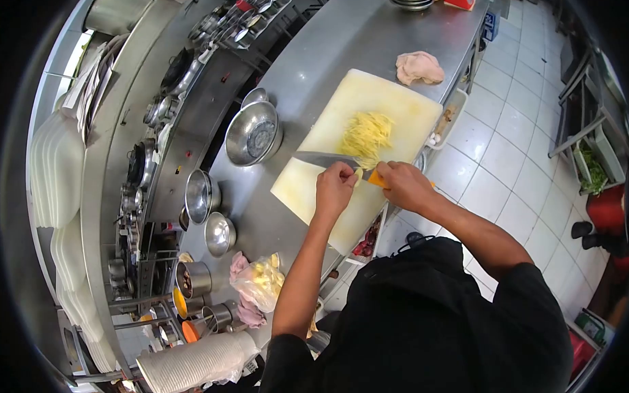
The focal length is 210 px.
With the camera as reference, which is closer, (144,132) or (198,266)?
(198,266)

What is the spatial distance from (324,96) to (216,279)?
2.767 feet

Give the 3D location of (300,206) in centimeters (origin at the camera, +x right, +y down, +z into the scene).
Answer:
(-3.9, 2.7, 57.6)

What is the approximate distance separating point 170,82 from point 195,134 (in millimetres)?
602

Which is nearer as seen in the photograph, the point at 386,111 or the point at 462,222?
the point at 462,222

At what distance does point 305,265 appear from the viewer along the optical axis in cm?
36.8

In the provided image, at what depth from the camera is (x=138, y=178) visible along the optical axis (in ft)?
4.90

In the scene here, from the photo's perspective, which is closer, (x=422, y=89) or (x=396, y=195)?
(x=396, y=195)

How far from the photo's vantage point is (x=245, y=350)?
58.7 cm

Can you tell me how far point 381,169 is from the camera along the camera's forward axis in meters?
0.38

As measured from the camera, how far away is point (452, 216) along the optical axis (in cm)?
30.2

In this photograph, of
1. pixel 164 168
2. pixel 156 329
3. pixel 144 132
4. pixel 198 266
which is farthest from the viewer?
pixel 144 132

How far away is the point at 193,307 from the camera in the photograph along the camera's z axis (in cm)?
89.6

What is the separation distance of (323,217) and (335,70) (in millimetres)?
535

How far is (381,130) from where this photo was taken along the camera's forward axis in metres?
0.48

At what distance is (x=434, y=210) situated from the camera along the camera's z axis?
0.32 meters

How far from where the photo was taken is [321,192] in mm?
414

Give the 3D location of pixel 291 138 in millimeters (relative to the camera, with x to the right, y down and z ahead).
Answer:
(-76, -188, 663)

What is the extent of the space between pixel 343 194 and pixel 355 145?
176 millimetres

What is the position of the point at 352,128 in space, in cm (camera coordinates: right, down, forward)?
(9.8, -17.8, 52.3)

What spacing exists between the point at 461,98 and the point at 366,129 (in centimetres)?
94.1

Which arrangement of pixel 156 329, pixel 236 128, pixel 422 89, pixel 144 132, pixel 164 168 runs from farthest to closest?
pixel 144 132 > pixel 164 168 > pixel 156 329 > pixel 236 128 > pixel 422 89

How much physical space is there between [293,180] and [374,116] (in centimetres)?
28.5
